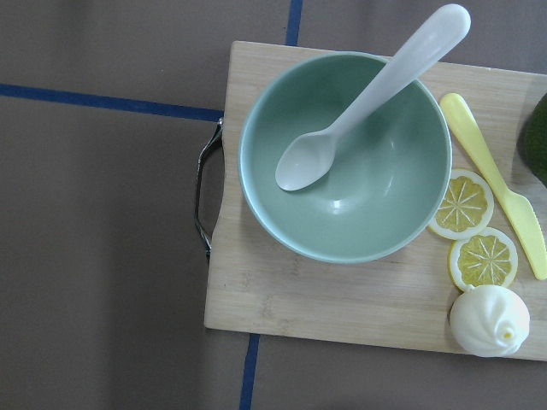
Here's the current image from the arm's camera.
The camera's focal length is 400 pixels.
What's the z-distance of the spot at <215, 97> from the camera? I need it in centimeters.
33.4 cm
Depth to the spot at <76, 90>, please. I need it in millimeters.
333 mm
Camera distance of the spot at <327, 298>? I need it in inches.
13.0 in
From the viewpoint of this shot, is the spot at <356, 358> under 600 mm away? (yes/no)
yes
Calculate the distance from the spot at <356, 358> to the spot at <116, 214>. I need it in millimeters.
242 mm
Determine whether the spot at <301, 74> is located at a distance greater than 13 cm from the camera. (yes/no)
yes
